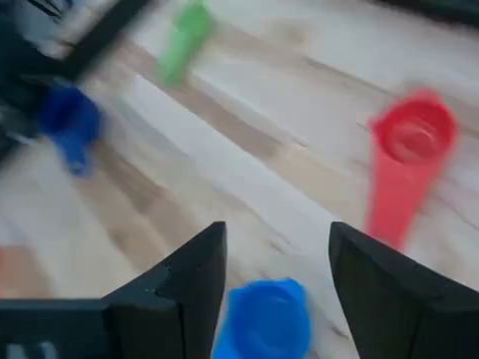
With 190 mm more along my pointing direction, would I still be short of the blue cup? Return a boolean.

False

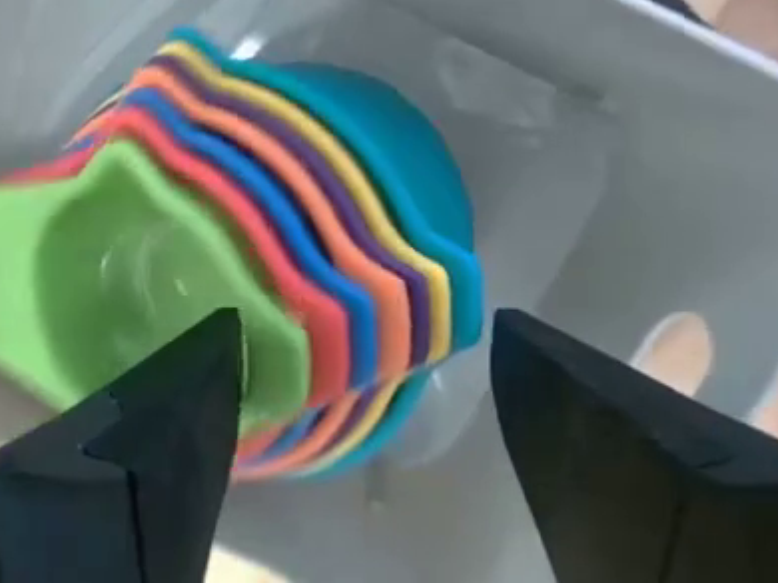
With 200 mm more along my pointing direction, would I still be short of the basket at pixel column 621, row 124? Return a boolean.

False

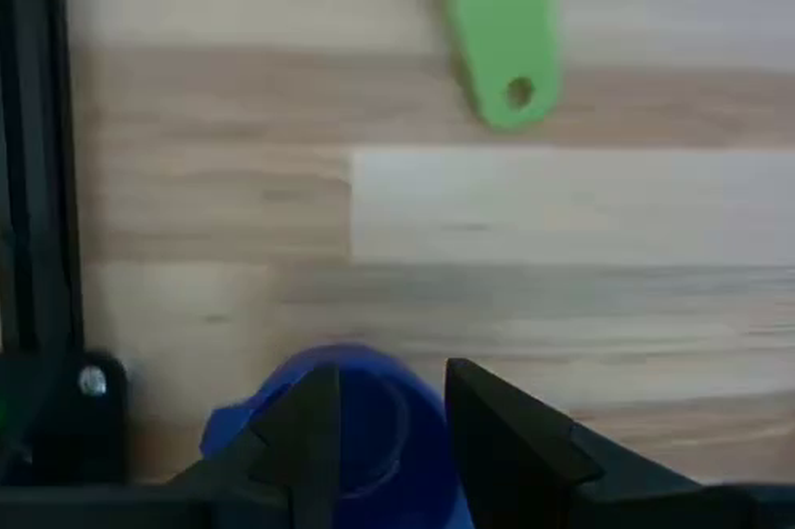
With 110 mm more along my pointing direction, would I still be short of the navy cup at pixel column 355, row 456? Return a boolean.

False

